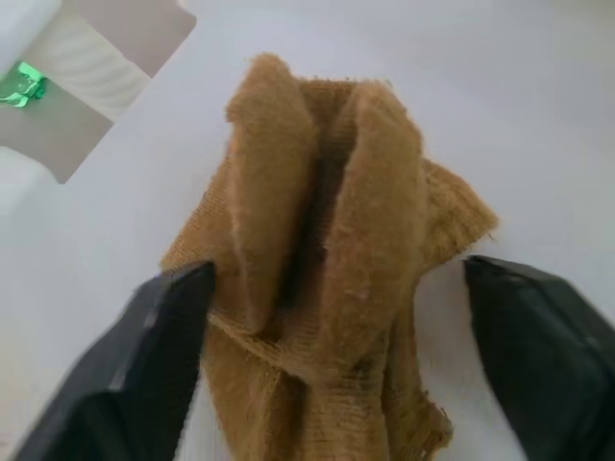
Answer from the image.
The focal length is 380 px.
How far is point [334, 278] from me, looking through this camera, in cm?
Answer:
7 cm from the camera.
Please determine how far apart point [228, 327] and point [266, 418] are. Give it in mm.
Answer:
It's about 25 mm.
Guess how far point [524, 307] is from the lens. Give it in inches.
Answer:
Looks like 3 in.
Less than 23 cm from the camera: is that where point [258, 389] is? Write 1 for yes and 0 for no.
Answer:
1
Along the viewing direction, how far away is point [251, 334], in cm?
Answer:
Close to 10 cm.
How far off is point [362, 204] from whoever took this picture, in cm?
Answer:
Somewhere near 7 cm.
